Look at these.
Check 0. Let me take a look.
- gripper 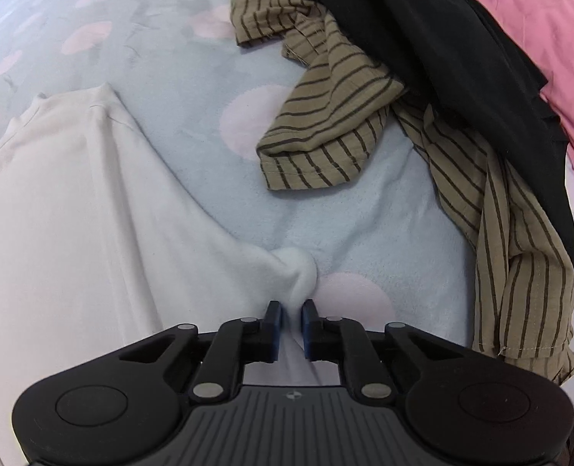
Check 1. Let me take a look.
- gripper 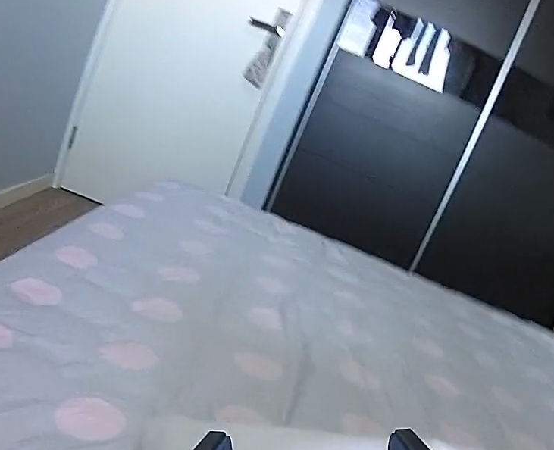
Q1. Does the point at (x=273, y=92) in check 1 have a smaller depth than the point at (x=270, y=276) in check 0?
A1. No

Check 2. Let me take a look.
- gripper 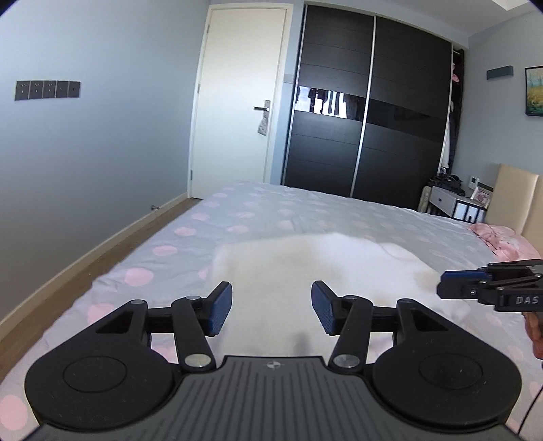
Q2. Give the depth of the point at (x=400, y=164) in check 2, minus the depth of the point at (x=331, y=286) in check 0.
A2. 210.3 cm

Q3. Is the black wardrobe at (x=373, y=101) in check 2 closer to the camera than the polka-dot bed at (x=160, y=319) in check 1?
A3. No

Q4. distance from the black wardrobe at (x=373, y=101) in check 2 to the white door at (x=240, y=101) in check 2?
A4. 129.6 cm

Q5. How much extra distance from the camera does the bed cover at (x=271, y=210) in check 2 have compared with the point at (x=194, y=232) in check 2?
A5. 30.5 cm

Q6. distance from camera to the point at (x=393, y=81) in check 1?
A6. 235.1 cm

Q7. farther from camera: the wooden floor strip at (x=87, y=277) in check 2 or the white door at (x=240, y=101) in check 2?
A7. The white door

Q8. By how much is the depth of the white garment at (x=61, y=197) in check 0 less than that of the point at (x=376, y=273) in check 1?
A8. 126.0 cm

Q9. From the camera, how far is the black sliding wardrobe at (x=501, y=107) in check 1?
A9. 229.5 cm

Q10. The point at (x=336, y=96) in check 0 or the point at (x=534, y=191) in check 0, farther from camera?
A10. The point at (x=336, y=96) in check 0

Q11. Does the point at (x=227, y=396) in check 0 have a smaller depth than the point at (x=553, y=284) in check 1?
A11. Yes

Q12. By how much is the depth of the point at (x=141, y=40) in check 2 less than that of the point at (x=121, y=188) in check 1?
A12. 135.1 cm

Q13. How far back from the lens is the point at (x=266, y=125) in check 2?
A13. 230.7 cm

